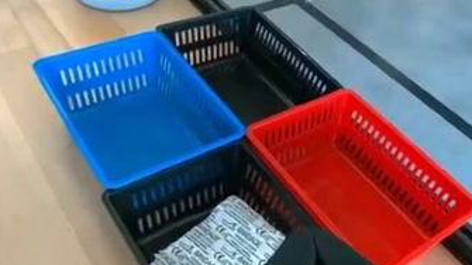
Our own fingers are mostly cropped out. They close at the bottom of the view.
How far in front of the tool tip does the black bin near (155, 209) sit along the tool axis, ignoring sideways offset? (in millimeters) 207 mm.
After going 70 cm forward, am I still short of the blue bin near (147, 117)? no
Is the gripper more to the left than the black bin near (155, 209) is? no
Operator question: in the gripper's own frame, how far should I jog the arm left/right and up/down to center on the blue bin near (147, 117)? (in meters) The sideways and vertical offset from the gripper's axis to the blue bin near (147, 117) is 0.124 m to the left and 0.045 m down.
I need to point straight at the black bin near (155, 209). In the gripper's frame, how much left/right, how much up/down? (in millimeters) In the end effector's frame, pointing the fingers straight at the black bin near (155, 209) calls for a shift of 94 mm to the left and 86 mm down.
